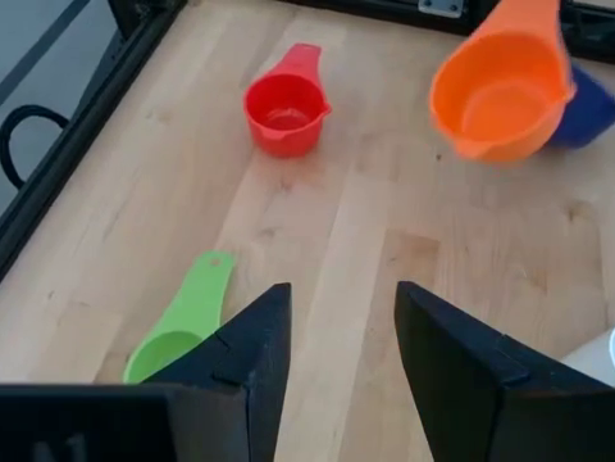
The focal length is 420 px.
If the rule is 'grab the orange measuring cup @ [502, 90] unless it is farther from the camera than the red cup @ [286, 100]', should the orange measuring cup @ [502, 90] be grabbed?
Yes.
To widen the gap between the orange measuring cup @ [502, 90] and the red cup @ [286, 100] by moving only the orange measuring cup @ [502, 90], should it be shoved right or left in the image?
Right.
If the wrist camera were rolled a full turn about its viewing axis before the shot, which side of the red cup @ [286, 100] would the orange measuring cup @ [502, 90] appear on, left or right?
Right.
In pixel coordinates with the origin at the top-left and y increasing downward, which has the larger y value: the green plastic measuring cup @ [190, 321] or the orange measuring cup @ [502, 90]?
The green plastic measuring cup.
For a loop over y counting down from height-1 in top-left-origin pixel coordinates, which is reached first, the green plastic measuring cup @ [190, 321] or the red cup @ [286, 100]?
The green plastic measuring cup.
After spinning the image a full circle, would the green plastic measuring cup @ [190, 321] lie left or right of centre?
Left.
